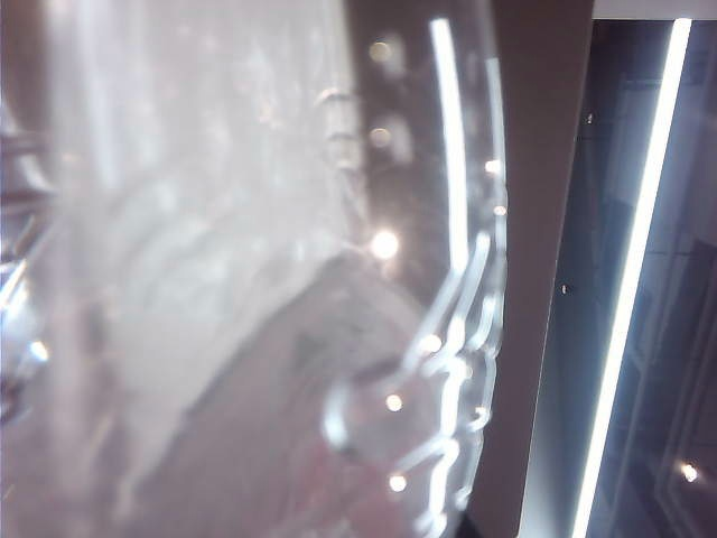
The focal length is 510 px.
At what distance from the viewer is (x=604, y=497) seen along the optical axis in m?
4.07

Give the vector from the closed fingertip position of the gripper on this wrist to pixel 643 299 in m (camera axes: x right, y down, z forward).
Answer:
(1.863, 0.179, 3.313)

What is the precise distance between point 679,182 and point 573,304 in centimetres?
132.0

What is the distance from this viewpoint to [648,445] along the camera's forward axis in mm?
3590

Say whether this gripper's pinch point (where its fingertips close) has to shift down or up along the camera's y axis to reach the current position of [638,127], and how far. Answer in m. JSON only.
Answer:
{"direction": "up", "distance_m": 0.929}

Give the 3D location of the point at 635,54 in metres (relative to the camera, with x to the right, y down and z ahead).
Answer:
(1.675, -1.318, 3.164)

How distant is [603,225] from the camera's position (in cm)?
367.4

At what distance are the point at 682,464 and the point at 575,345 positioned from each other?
3.403 ft

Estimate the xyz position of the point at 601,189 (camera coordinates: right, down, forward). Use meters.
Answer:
(1.683, -0.552, 3.649)

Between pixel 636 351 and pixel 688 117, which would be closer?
pixel 688 117

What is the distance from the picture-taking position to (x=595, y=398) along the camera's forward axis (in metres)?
3.81

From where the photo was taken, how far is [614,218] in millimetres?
3567

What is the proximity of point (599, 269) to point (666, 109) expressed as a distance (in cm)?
122.6

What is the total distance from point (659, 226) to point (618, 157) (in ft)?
1.89

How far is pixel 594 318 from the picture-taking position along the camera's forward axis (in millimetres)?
3823

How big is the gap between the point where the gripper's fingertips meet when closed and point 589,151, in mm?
4058

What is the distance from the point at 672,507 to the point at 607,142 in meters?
2.53

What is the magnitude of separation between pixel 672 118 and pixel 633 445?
7.537 feet

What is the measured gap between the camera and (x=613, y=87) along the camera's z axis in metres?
3.39

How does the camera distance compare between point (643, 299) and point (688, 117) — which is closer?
point (688, 117)

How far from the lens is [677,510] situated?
3.45m

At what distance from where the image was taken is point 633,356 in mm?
3583

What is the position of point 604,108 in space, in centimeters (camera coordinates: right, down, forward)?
(163.7, -108.9, 350.2)
